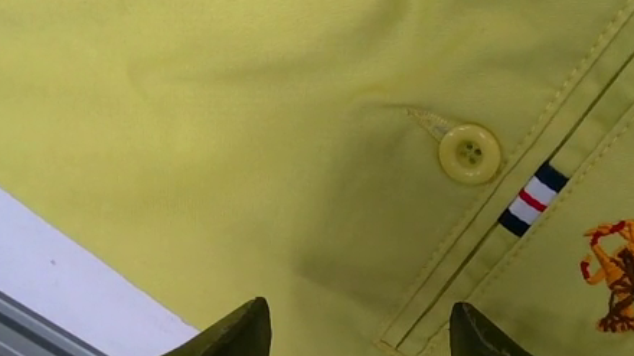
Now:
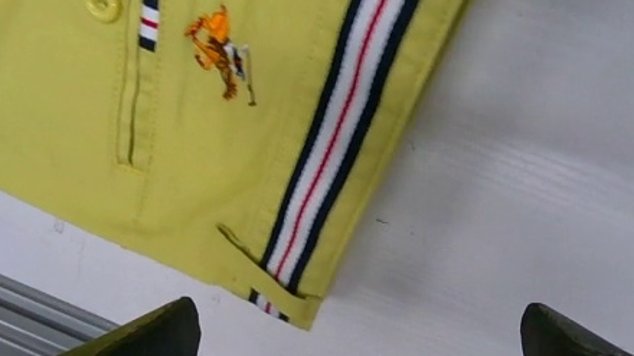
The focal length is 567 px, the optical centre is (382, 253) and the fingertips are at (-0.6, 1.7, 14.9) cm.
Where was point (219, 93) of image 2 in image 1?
[594, 318]
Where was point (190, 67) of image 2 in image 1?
[565, 271]
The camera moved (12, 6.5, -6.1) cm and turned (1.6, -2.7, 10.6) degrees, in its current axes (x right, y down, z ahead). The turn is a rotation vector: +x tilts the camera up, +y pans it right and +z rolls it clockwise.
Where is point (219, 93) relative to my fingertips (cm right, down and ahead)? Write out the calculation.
In image 1: (594, 318)
Lens distortion: small
Corrected for the turn = (594, 318) rotated by (-1.6, 2.7, -10.6) degrees = (636, 292)
Disparity in x = 636 - 219 = 417 px
Pixels from centre = 636 - 382 = 254 px
Depth = (focal length * move right - pixels from centre * move ahead) / disparity = (567 * 12 - 254 * (-6.1)) / 417 = (6804 - (-1549.4)) / 417 = 8353.4 / 417 = 20.0 cm
Right of the camera = (x - centre x) * depth / focal length = (219 - 382) * 20.0 / 567 = -5.7 cm
Down from the camera = (y - centre y) * depth / focal length = (93 - 253) * 20.0 / 567 = -5.6 cm
Offset = (right, down, depth) - fingertips = (-5.7, -5.6, 20.0) - (-0.6, 1.7, 14.9) = (-5.1, -7.3, 5.1) cm
Would closing now pinch that exact spot? no
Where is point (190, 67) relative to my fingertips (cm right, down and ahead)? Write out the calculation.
In image 1: (565, 271)
Lens distortion: small
Corrected for the turn = (565, 271) rotated by (-1.6, 2.7, -10.6) degrees = (597, 250)
Disparity in x = 597 - 190 = 407 px
Pixels from centre = 597 - 382 = 215 px
Depth = (focal length * move right - pixels from centre * move ahead) / disparity = (567 * 12 - 215 * (-6.1)) / 407 = (6804 - (-1311.5)) / 407 = 8115.5 / 407 = 19.9 cm
Right of the camera = (x - centre x) * depth / focal length = (190 - 382) * 19.9 / 567 = -6.7 cm
Down from the camera = (y - centre y) * depth / focal length = (67 - 253) * 19.9 / 567 = -6.5 cm
Offset = (right, down, depth) - fingertips = (-6.7, -6.5, 19.9) - (-0.6, 1.7, 14.9) = (-6.1, -8.2, 5.0) cm
Would closing now pinch that exact spot? no
